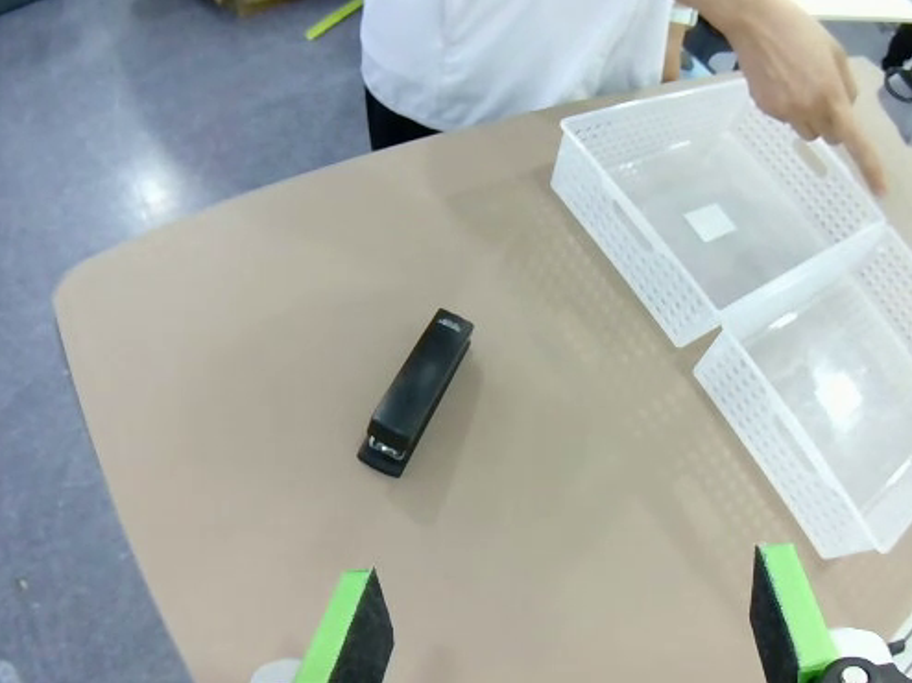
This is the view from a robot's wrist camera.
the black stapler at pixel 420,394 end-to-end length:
11.9 centimetres.
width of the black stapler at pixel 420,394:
3.2 centimetres.
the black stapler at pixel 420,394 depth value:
42.0 centimetres.
